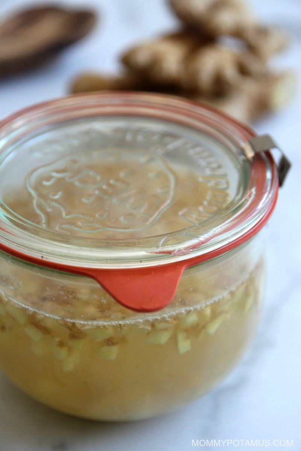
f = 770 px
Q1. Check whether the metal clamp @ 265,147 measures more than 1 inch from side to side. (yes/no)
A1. No.

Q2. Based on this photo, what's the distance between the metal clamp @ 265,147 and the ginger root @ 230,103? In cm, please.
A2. 15.9 centimetres.

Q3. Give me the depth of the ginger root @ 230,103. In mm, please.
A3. 444 millimetres.

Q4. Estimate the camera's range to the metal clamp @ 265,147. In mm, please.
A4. 290 millimetres.

